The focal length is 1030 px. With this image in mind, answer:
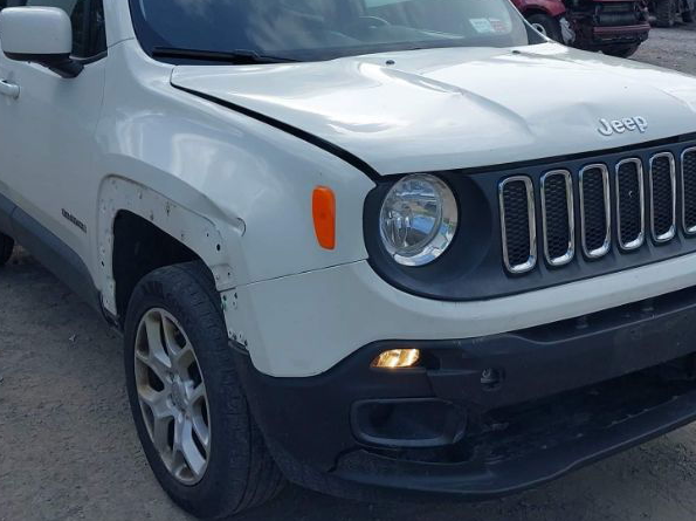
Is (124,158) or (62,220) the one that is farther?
(62,220)

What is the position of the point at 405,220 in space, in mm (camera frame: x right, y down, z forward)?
(148, -103, 2647)

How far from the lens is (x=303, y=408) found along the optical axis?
2683mm

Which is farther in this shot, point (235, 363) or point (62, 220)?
point (62, 220)

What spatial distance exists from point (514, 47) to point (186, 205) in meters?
1.67

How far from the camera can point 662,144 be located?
9.88 feet

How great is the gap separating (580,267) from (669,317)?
33cm

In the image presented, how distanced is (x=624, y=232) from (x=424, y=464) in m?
0.87

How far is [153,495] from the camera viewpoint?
3.53m

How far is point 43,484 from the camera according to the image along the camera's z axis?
3.63 metres

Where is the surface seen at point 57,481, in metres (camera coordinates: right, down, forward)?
(-1.02, 0.78, 3.64)

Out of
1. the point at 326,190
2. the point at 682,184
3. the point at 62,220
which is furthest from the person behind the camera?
the point at 62,220

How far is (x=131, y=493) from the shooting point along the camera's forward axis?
3.55 meters

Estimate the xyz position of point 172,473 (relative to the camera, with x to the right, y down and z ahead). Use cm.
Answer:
(-57, 69, 336)

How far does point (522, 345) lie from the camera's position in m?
2.63

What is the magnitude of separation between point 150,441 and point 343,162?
4.58 feet

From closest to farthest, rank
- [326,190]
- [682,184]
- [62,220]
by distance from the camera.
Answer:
1. [326,190]
2. [682,184]
3. [62,220]

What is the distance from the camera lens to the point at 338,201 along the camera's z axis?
256 cm

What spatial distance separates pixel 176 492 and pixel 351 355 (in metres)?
1.05

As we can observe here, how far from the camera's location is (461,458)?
276 centimetres

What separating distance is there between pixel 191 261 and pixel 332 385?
78 cm

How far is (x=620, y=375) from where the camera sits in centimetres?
286
